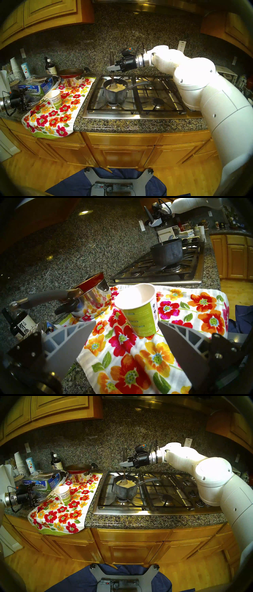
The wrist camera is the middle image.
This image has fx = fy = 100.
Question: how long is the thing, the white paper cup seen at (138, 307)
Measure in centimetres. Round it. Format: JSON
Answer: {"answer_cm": 11}

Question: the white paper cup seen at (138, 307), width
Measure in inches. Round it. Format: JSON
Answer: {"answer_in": 3}

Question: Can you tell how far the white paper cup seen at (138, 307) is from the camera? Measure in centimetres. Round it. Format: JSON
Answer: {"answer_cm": 16}

